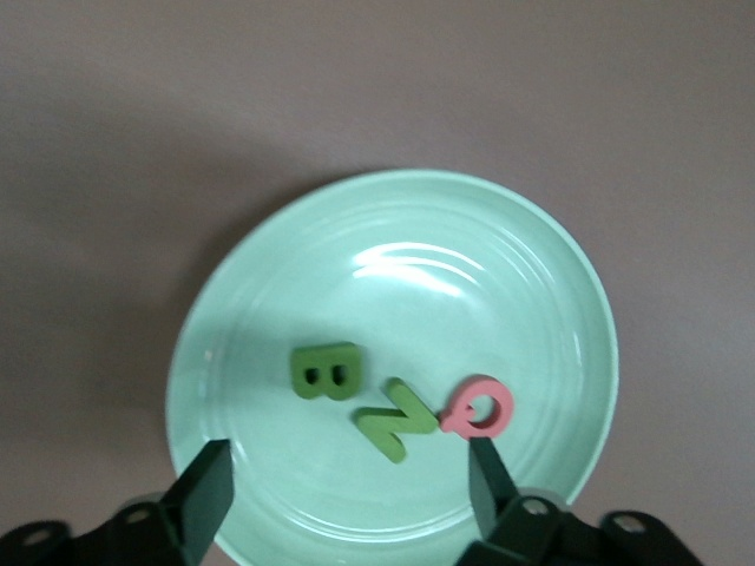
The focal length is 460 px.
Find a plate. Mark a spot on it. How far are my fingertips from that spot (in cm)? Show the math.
Where the fingertips would meet: at (350, 451), depth ≈ 16.4 cm
Plate: at (437, 270), depth ≈ 20.4 cm
Forward = object depth - fingertip depth = 20.4 - 16.4 = 4.0 cm
Right of the fingertips ≈ 3.6 cm
Down from the fingertips ≈ -6.6 cm
Straight-line distance = sqrt(forward^2 + right^2 + down^2) = sqrt(4.0^2 + 3.6^2 + (-6.6)^2) = 8.5 cm
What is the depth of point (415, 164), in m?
0.200
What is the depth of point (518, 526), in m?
0.101
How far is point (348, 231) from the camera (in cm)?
18.8
